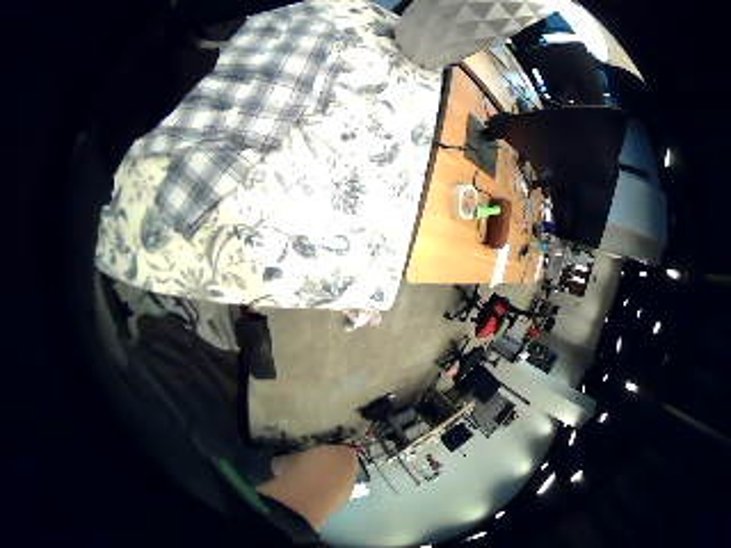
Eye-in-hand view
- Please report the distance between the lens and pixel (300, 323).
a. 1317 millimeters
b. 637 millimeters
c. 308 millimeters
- a.
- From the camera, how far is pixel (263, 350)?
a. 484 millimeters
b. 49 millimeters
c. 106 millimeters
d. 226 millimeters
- a.
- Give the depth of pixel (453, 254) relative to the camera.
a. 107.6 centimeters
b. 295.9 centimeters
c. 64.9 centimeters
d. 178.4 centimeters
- c.
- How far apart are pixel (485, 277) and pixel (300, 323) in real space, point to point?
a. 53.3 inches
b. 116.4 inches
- a.
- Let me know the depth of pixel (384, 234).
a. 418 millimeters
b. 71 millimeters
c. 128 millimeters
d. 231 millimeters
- a.
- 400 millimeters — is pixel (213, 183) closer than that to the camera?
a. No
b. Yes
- b.
